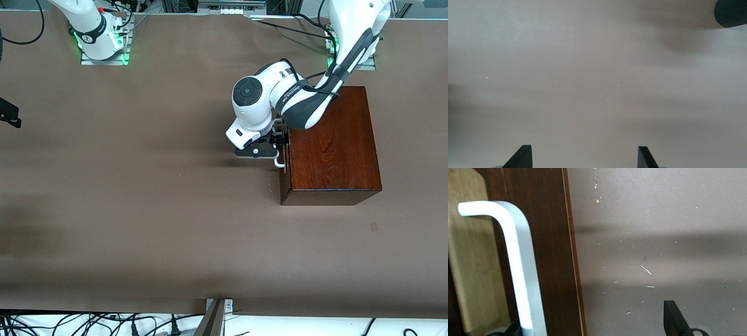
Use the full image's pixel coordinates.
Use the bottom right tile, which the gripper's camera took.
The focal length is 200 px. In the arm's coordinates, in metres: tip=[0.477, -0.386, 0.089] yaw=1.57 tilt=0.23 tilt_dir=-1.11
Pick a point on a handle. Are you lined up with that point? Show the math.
Handle: pixel (516, 260)
Going straight down, the gripper lands at: (624, 266)
Offset right in the image ~ -0.032 m
Offset up in the image ~ 0.057 m
Image right, in the arm's axes = (cos(yaw), sin(yaw)) = (cos(1.57), sin(1.57)) = (0.001, 1.000)
Image up, in the arm's axes = (-sin(yaw), cos(yaw)) = (-1.000, 0.001)
Move = offset right * image right + offset up * image up = -0.032 * (0.001, 1.000) + 0.057 * (-1.000, 0.001) = (-0.057, -0.032) m
New position = tip + move = (0.477, -0.386) + (-0.057, -0.032) = (0.420, -0.418) m
Length of the move = sqrt((-0.057)**2 + (-0.032)**2) = 0.065 m
Lined up (within 0.02 m)? 0.065 >= 0.02, so no
